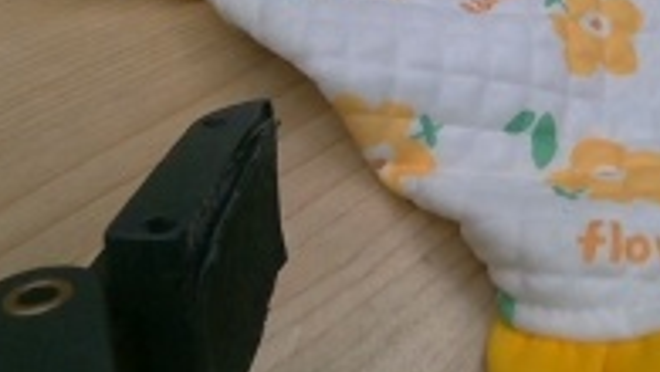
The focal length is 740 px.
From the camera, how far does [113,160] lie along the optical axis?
17.5 cm

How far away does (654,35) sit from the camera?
0.179 metres

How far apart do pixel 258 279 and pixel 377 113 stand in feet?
0.245

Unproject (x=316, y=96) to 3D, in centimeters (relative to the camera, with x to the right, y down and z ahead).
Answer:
(-0.3, -2.3, 18.4)

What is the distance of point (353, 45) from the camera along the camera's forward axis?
0.532 ft

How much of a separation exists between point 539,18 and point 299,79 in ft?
0.203

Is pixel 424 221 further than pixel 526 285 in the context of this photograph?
Yes

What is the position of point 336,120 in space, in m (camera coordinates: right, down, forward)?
(0.002, -0.016, 0.180)

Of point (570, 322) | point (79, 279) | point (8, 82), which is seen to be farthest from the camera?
point (8, 82)

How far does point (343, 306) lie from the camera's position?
15.7 cm

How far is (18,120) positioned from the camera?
181 millimetres

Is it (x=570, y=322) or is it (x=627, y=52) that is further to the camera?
(x=627, y=52)

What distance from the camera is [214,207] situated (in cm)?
7.9

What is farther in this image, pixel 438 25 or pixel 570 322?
pixel 438 25

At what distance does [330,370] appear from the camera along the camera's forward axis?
150 mm

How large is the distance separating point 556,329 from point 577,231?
0.062 feet

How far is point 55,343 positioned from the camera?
65mm

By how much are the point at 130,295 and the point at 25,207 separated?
107mm

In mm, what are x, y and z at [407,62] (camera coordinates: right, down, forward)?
(18, -28, 163)

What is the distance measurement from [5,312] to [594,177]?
0.404ft

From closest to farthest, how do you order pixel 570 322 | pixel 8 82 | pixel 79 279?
pixel 79 279
pixel 570 322
pixel 8 82

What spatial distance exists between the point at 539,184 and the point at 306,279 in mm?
54

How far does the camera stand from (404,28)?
0.548ft
